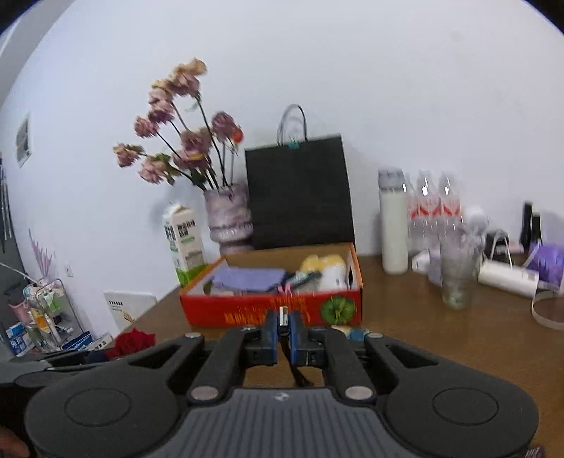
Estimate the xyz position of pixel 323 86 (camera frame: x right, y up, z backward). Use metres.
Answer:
(0.106, 0.449, -0.595)

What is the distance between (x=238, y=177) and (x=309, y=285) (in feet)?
1.33

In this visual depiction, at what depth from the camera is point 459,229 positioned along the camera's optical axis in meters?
0.57

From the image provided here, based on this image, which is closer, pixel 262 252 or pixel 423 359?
pixel 423 359

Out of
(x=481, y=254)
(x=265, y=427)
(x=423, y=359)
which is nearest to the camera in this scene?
(x=265, y=427)

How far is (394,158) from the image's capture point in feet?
2.02

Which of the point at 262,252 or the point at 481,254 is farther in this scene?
the point at 262,252

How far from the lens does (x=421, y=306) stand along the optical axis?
42.4 cm

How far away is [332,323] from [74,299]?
5.564 ft

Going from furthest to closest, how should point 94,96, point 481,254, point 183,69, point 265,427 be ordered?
1. point 94,96
2. point 183,69
3. point 481,254
4. point 265,427

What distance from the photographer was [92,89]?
2.510 ft

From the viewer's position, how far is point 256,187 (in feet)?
2.08

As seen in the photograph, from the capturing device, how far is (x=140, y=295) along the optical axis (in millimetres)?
1050

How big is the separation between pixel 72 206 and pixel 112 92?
2.067 ft

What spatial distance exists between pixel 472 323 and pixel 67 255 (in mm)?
1788

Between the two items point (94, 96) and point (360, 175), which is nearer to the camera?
point (360, 175)

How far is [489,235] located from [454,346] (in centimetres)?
44.5

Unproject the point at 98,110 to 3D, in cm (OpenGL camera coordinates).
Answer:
(-80.2, 62.1, -79.4)

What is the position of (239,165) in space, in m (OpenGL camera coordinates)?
(-0.125, 0.251, -0.717)

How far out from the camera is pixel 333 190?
1.897 ft

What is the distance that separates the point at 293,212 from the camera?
2.062 ft

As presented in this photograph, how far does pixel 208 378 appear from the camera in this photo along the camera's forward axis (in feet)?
0.20

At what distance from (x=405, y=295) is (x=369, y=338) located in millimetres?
443
